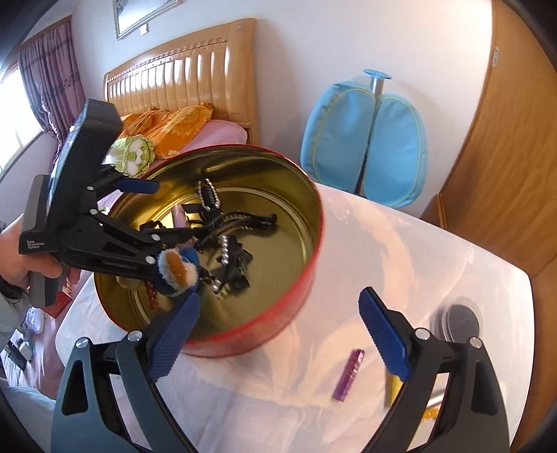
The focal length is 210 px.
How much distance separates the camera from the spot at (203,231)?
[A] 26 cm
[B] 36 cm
[A]
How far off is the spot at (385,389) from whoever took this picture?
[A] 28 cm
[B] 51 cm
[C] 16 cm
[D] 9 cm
[C]
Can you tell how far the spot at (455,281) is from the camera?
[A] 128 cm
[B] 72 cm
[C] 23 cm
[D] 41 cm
[C]
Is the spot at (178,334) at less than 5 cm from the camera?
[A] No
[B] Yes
[A]
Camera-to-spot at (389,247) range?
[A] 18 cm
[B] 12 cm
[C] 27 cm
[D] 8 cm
[C]
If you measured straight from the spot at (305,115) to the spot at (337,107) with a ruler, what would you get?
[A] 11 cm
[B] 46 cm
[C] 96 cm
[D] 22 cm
[B]
